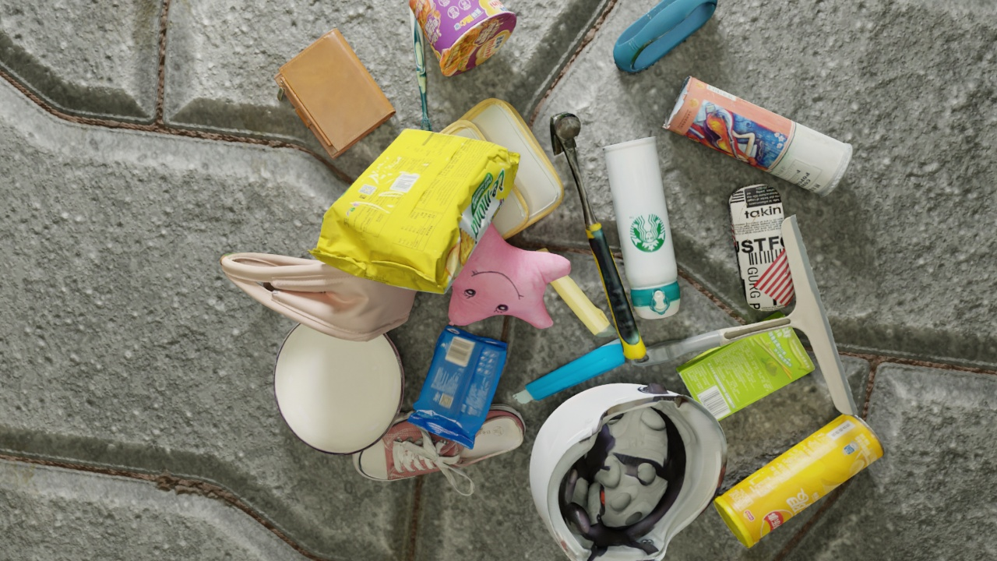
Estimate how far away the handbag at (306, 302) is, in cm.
88.6
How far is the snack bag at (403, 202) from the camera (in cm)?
80.3
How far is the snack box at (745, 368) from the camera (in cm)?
94.3
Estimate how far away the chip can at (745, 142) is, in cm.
88.0
